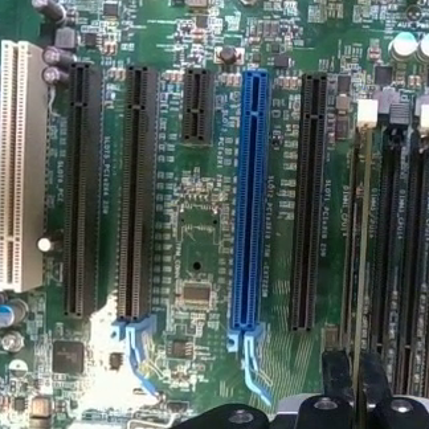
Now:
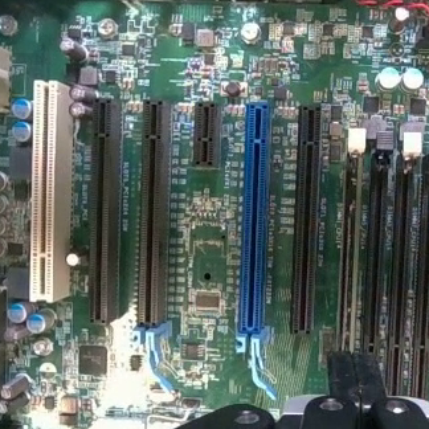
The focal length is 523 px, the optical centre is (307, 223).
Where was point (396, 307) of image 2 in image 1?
[408, 303]
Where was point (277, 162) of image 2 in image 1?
[277, 138]
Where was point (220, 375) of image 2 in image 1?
[210, 376]
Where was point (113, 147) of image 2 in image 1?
[92, 119]
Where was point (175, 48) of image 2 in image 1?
[163, 8]
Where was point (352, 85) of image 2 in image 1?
[363, 53]
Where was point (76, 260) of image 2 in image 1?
[48, 245]
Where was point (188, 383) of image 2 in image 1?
[174, 384]
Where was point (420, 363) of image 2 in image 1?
out of view
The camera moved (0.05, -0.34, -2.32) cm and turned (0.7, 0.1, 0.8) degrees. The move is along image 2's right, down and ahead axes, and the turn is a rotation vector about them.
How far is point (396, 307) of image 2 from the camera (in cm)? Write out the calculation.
Match in image 1: (408, 303)
Lens distortion: small
With the camera's turn undone = (408, 303) rotated by (-0.7, -0.1, -0.8) degrees = (408, 308)
Disparity in x = 408 − 396 = 12 px
Pixels from centre = 408 − 307 = 101 px
Depth = (focal length × move right − pixels from centre × move ahead) / disparity = (523 × 0.05 − 101 × (-2.32)) / 12 = (26.15 − (-234.32)) / 12 = 260.47 / 12 = 21.7 cm
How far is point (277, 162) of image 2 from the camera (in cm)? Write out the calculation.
Match in image 1: (277, 138)
Lens distortion: small
With the camera's turn undone = (277, 138) rotated by (-0.7, -0.1, -0.8) degrees = (275, 145)
Disparity in y = 145 − 162 = -17 px
Pixels from centre = 145 − 223 = -78 px
Depth = (focal length × move down − pixels from centre × move ahead) / disparity = (523 × (-0.34) − (-78) × (-2.32)) / (-17) = (-177.82 − 180.96) / (-17) = -358.78 / (-17) = 21.1 cm
